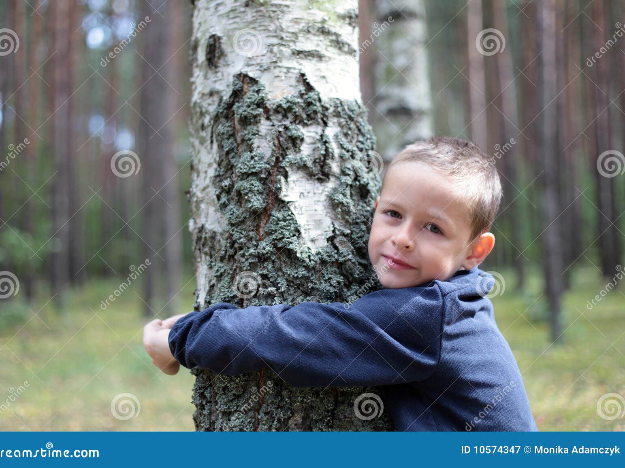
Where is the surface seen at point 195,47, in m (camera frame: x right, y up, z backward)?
(-0.45, 0.72, -1.90)

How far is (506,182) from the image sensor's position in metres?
14.4

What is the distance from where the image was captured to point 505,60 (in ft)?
41.7

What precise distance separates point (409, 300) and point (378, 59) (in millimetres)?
5098

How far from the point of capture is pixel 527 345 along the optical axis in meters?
6.49

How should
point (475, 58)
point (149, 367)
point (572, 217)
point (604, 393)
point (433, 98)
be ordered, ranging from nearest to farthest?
1. point (604, 393)
2. point (149, 367)
3. point (475, 58)
4. point (572, 217)
5. point (433, 98)

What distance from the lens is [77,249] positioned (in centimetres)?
1558

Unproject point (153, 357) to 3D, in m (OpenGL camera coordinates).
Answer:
(-0.53, -0.41, -1.63)

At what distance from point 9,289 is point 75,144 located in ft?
25.1

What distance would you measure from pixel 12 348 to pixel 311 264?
770 centimetres

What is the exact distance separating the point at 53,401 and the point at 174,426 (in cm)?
171

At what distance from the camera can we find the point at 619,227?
12615 millimetres

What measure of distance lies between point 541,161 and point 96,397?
21.3 feet

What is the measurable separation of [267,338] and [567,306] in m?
9.31

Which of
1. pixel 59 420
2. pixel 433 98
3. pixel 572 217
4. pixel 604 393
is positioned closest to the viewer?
pixel 604 393

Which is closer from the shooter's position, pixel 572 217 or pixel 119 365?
pixel 119 365

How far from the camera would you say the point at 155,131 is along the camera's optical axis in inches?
278

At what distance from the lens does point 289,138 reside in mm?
1677

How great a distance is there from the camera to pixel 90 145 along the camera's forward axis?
76.9ft

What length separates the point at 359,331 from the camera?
4.64ft

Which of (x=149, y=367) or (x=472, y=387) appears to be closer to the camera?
(x=472, y=387)

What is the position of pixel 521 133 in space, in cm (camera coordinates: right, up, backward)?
(675, 325, -1598)

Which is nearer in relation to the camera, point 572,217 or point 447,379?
point 447,379
